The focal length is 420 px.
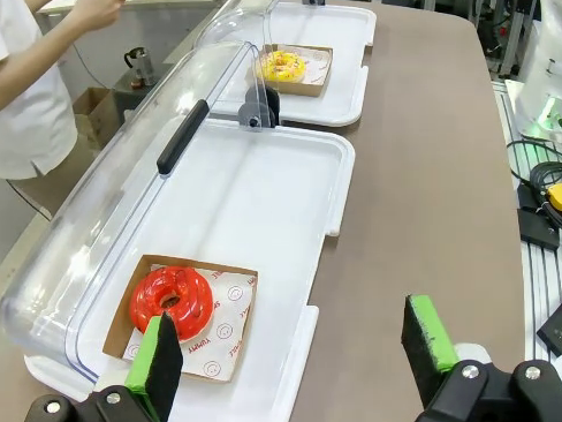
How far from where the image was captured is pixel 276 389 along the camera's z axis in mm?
398

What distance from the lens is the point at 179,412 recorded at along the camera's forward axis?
0.381 metres

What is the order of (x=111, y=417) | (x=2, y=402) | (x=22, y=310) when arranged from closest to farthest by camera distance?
(x=111, y=417) → (x=22, y=310) → (x=2, y=402)

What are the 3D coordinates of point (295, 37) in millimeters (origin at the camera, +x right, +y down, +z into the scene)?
(35, -371, 846)

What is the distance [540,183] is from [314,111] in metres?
0.497

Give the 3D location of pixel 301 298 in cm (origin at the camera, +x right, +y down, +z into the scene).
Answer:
(2.3, 9.7, 46.1)

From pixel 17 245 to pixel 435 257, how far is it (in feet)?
5.555

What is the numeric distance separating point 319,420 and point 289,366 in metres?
0.064

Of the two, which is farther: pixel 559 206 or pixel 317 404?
pixel 559 206

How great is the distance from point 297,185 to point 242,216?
0.091 m

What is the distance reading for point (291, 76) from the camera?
0.713 meters

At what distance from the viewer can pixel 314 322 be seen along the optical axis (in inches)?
16.72

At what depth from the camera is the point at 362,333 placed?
0.441m

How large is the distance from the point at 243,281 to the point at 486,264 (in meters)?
0.306

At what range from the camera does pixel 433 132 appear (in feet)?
2.134

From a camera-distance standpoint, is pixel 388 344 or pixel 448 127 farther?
pixel 448 127

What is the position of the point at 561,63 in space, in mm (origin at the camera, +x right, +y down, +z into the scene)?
(629, -314, 741)

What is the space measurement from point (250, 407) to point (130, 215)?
0.733ft

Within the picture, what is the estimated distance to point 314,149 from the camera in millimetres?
608

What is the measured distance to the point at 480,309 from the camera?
450 mm

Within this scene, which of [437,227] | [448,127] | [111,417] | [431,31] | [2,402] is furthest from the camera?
[431,31]

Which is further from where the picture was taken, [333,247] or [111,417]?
[333,247]

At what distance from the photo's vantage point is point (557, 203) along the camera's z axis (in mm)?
689
